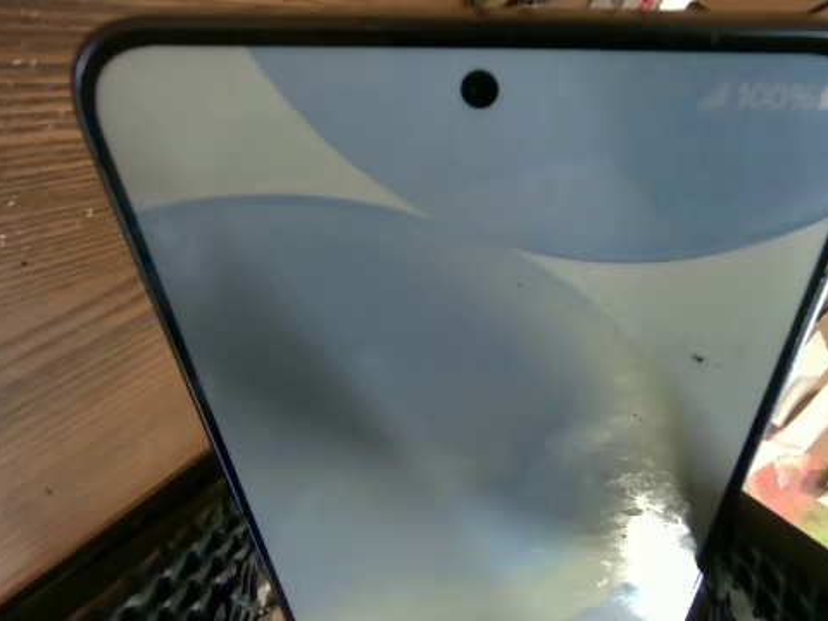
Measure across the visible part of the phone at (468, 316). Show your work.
Physical span ≈ 7.8 cm
Edge pixels: (159, 316), (815, 316)
Span in the image = 815 - 159 = 656 px
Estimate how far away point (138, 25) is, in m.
0.051
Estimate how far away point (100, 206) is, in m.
0.160
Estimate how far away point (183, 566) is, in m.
0.067
